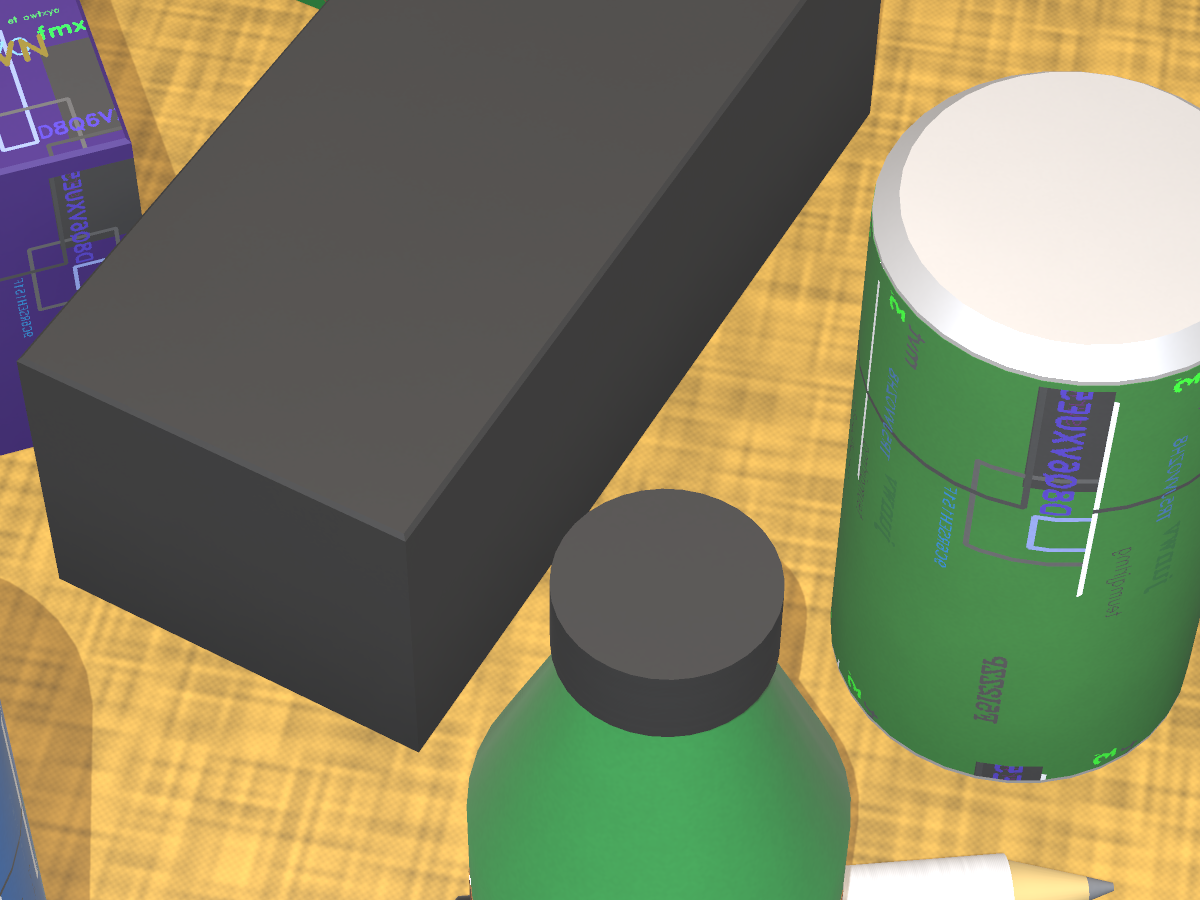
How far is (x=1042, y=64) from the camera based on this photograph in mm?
741

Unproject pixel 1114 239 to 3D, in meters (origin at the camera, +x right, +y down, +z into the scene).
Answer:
(0.081, -0.033, 0.549)

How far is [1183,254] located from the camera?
54.7cm

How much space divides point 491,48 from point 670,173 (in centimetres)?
4.5

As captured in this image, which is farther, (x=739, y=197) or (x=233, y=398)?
(x=739, y=197)

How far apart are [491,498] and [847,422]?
97mm

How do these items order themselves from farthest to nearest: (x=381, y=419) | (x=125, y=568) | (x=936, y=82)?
(x=936, y=82), (x=125, y=568), (x=381, y=419)

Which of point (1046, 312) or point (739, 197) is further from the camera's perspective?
point (739, 197)

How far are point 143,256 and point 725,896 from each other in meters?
0.204

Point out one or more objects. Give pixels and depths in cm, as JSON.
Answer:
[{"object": "can", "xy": [1027, 429], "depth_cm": 54.7}]

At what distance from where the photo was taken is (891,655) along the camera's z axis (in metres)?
0.614

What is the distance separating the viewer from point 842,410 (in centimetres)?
68.3

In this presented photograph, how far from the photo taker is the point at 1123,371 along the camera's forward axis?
1.759ft

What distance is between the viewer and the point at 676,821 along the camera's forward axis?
1.504 ft

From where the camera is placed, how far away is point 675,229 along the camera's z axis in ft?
2.116

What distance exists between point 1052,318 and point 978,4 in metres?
0.227

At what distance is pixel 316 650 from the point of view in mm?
625

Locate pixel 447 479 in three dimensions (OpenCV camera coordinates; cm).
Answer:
(-2.6, 0.5, 59.0)
